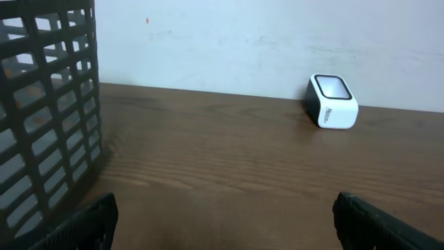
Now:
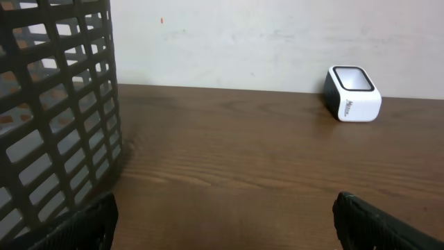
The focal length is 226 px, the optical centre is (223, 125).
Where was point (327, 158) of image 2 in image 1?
[307, 163]
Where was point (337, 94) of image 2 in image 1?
[317, 101]
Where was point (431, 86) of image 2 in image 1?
[402, 97]
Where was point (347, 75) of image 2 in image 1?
[328, 83]
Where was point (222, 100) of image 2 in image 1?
[206, 103]
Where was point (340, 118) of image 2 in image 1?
[320, 124]
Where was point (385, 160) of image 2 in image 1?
[360, 165]
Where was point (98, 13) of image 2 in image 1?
[82, 10]
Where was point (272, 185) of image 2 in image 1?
[253, 189]
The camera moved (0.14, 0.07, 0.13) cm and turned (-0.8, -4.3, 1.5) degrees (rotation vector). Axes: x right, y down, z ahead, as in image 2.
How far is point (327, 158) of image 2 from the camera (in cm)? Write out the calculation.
Match in image 1: (307, 163)
Lens distortion: small
With the camera's turn undone = (307, 163) rotated by (0.8, 4.3, -1.5) degrees = (328, 158)
Disparity in x = 328 − 327 = 1 px, too small to triangulate
Depth by eye ≈ 37.9 cm
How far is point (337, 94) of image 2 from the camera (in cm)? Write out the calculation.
Match in image 1: (317, 101)
Lens distortion: small
With the camera's turn undone = (317, 101) rotated by (0.8, 4.3, -1.5) degrees = (337, 94)
Disparity in x = 337 − 337 = 0 px, too small to triangulate
Depth by eye ≈ 47.6 cm
